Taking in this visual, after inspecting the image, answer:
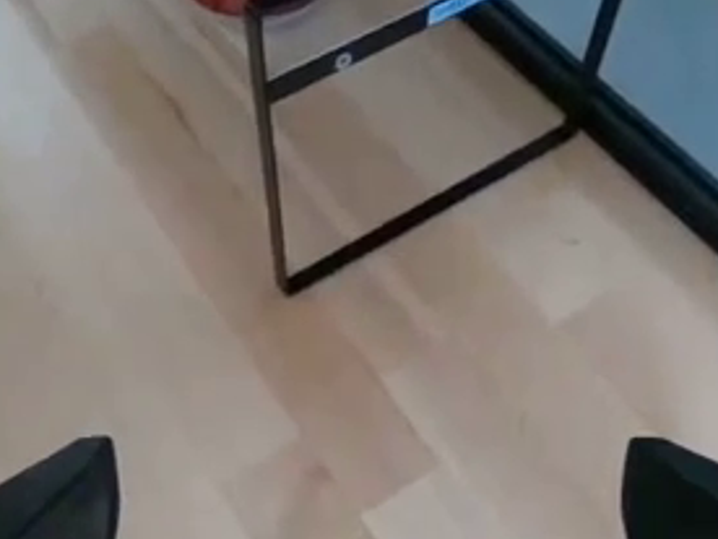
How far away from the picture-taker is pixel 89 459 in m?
0.093

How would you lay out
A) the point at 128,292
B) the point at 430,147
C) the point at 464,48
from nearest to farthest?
1. the point at 128,292
2. the point at 430,147
3. the point at 464,48

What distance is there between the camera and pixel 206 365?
0.422 meters

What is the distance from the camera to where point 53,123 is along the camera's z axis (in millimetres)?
513

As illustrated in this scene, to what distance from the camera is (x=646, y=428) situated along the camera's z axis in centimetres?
40.8

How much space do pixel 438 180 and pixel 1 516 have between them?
42.9cm

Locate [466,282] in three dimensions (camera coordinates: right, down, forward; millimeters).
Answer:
(56, 8, 454)

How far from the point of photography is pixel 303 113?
1.707 feet

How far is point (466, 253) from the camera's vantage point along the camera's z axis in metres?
0.464

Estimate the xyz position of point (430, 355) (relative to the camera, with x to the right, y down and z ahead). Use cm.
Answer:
(3.5, 4.4, 42.8)

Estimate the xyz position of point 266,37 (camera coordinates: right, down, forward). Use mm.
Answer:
(-34, -82, 310)

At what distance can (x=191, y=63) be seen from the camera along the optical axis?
543 mm

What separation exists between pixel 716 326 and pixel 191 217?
28.3 centimetres

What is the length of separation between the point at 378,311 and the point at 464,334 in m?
0.045

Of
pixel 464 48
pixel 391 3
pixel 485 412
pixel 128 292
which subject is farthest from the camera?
pixel 464 48

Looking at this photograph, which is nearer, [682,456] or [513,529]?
[682,456]

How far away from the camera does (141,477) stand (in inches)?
15.23

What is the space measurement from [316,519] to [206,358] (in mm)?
101

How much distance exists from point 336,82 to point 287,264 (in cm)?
13.8

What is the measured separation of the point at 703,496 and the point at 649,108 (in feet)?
5.456

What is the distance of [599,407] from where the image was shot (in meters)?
0.414

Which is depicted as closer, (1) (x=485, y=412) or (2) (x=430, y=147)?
(1) (x=485, y=412)
